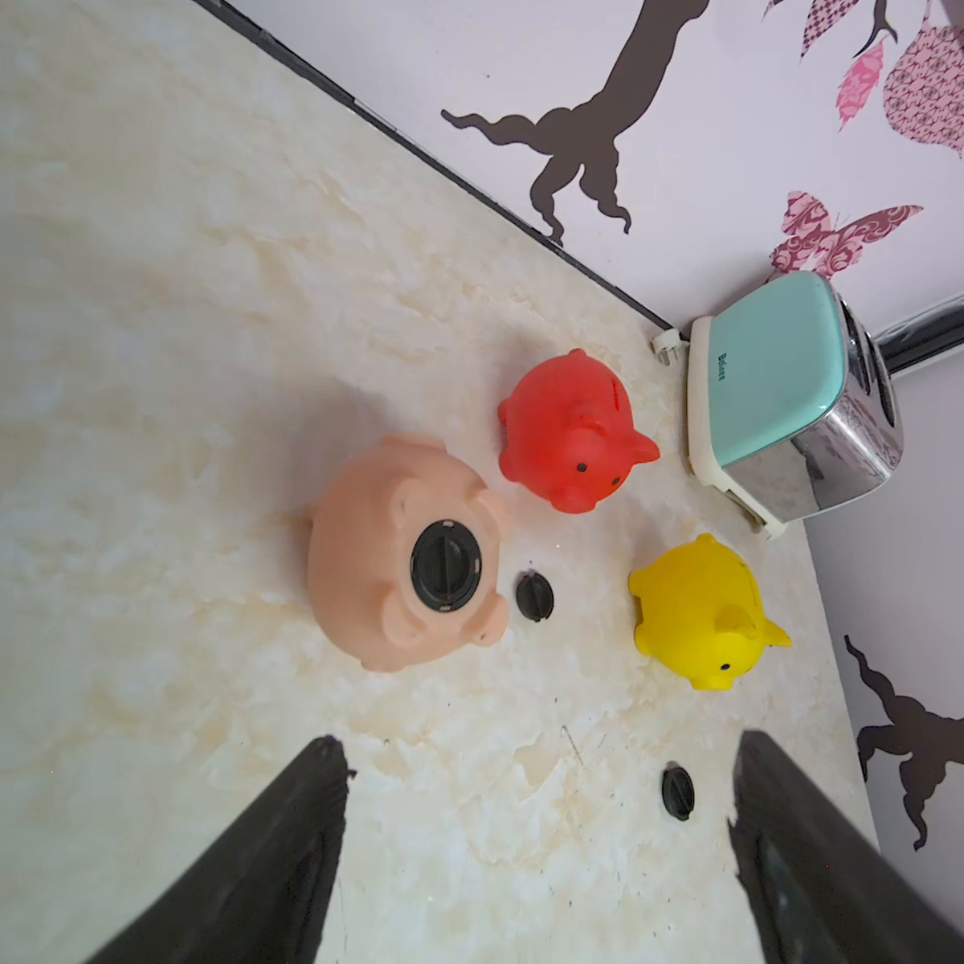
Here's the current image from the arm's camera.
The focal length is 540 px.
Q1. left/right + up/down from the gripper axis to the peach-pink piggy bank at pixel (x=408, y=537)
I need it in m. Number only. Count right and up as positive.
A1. -0.062, -0.061

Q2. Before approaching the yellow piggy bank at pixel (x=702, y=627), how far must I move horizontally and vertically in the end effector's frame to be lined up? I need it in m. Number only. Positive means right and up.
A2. 0.136, -0.222

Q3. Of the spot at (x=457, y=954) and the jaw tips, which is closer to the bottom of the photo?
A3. The spot at (x=457, y=954).

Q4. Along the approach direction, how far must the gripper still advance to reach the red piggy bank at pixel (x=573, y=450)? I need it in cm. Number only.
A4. 29.2

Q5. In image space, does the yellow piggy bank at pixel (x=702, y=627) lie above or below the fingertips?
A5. Above.

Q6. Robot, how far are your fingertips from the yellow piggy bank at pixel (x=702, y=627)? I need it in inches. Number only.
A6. 14.9

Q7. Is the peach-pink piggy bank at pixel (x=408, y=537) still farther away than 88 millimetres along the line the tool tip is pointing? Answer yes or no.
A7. Yes.

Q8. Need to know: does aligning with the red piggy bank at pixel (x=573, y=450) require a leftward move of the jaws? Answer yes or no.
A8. No.

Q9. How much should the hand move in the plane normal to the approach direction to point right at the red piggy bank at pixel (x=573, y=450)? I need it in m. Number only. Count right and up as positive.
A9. 0.028, -0.082

